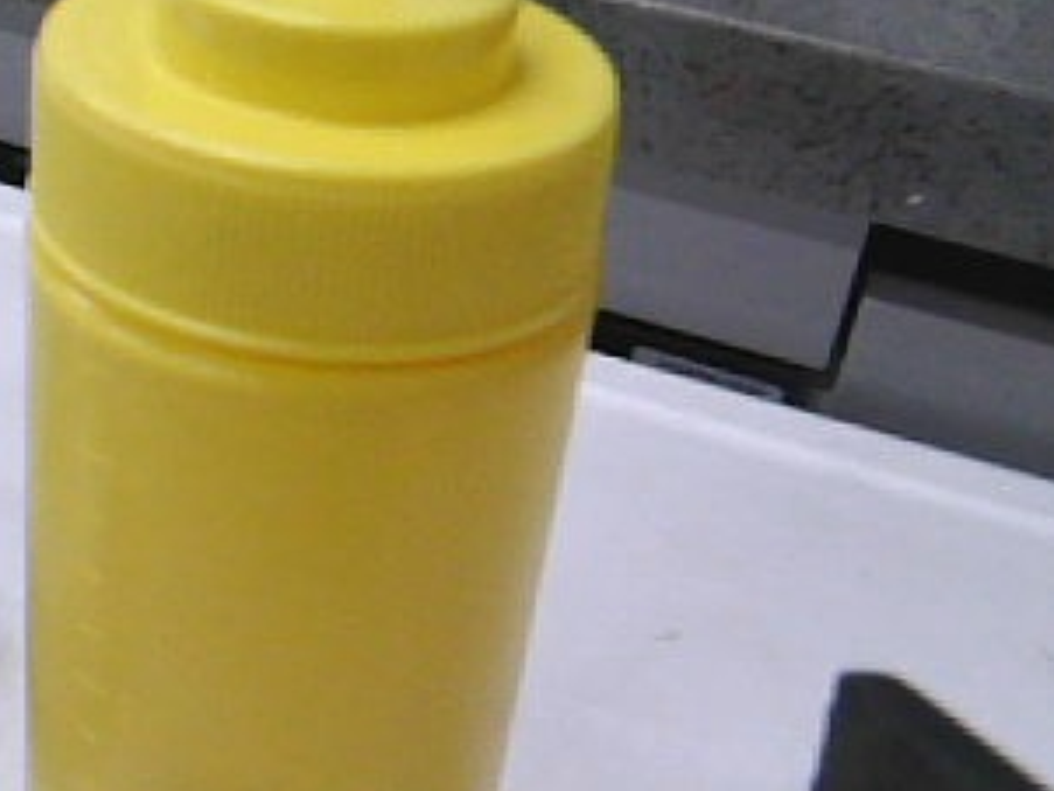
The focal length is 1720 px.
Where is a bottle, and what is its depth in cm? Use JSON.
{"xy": [323, 152], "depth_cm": 15.5}
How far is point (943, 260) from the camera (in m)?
0.413
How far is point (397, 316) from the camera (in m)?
0.159
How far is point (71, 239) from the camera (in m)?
0.166
